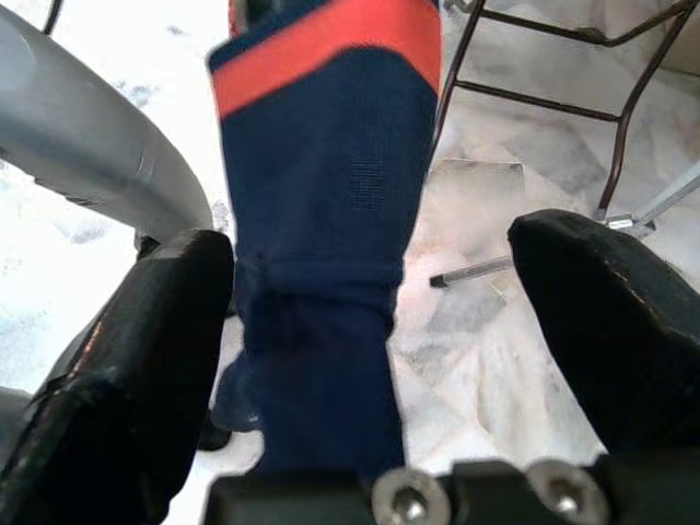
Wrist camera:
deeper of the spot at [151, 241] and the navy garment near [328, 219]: spot at [151, 241]
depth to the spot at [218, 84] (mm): 136
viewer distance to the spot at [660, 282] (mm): 66
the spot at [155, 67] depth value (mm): 1018
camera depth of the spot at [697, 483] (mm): 50
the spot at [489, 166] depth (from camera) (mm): 1034
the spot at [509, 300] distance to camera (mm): 932
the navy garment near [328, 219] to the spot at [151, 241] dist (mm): 447
